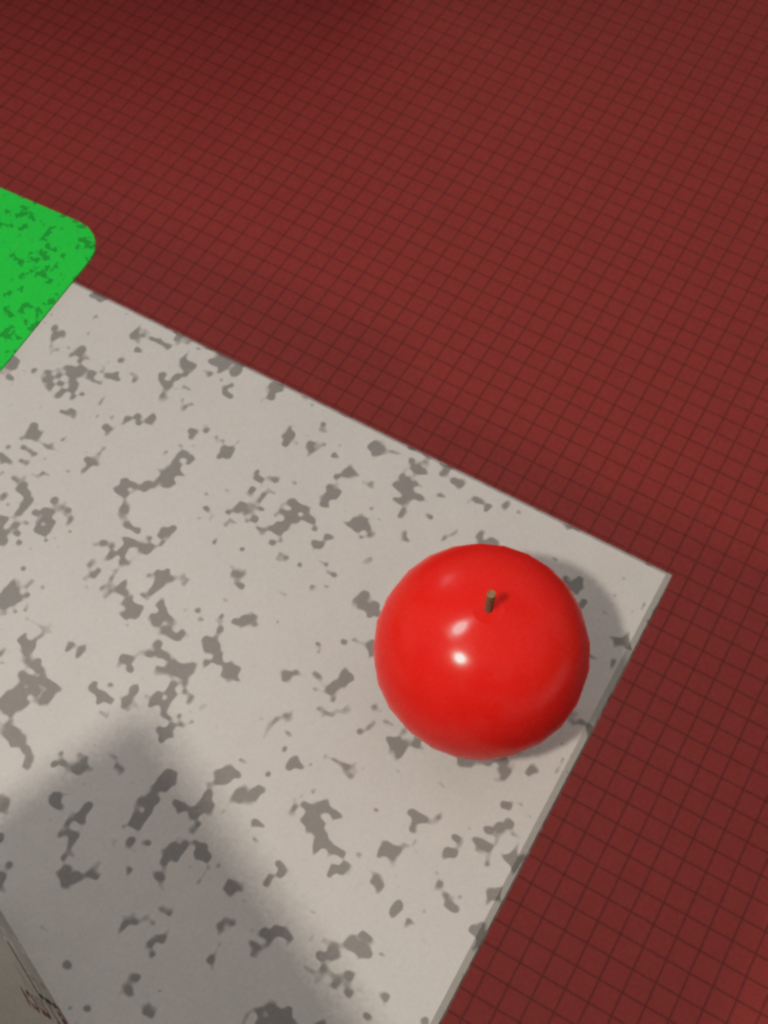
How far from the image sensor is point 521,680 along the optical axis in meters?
0.360

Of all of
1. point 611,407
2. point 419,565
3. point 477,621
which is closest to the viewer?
point 477,621

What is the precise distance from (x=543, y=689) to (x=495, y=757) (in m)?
0.029

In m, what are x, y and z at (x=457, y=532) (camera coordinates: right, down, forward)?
(0.025, 0.007, 0.443)

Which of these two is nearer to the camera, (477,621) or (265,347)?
(477,621)

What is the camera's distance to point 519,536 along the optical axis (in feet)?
1.452

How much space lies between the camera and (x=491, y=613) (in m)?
0.363

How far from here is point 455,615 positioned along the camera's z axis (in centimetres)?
36.4

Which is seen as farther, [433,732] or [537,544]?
[537,544]

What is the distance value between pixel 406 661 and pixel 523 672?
0.033 m

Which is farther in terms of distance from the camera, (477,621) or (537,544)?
(537,544)

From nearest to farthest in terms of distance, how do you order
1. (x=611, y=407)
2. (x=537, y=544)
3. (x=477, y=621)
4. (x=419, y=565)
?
(x=477, y=621)
(x=419, y=565)
(x=537, y=544)
(x=611, y=407)

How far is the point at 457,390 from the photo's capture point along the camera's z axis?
63.49 inches

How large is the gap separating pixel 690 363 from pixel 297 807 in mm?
1335

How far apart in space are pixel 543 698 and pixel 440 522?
9.9cm

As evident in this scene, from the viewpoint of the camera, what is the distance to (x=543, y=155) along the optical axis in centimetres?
180.5

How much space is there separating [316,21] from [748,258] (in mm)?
742

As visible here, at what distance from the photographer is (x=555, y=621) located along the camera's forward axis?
0.367 m

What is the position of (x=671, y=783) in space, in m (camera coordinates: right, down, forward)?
(0.306, 0.289, 1.370)

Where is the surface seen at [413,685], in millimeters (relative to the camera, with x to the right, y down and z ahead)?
(8, 49, 366)

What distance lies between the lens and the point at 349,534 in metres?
0.443

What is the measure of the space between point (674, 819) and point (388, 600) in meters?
1.056

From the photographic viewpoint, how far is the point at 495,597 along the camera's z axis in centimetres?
36.5
